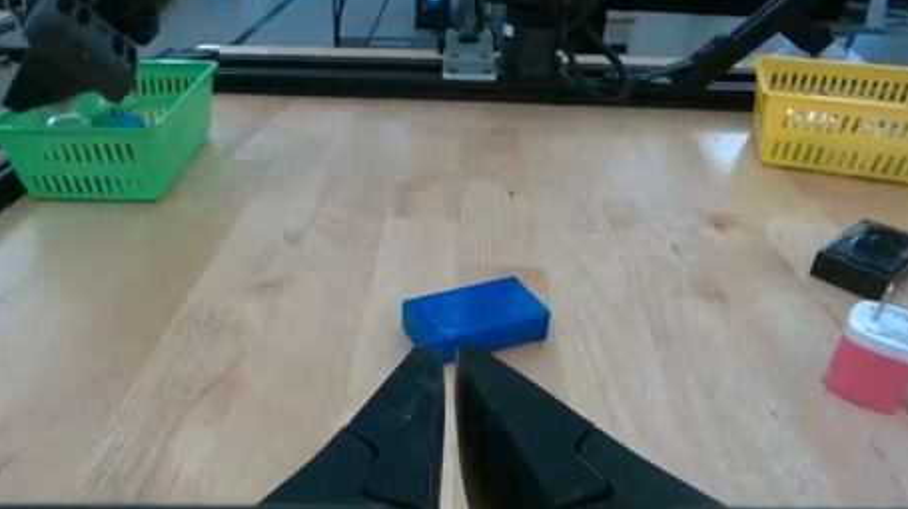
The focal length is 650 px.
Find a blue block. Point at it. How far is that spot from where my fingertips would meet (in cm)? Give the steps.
Where the fingertips would meet: at (444, 366), depth ≈ 11.0 cm
Blue block: at (487, 316), depth ≈ 29.8 cm
Ahead = object depth − fingertip depth = 29.8 − 11.0 = 18.8 cm
Right of the fingertips ≈ 3.8 cm
Down from the fingertips ≈ 1.0 cm
Straight-line distance = √(ahead² + right² + down²) = √(18.8² + 3.8² + 1.0²) = 19.2 cm
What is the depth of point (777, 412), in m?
0.267
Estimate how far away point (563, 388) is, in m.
0.280
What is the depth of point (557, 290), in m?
0.344
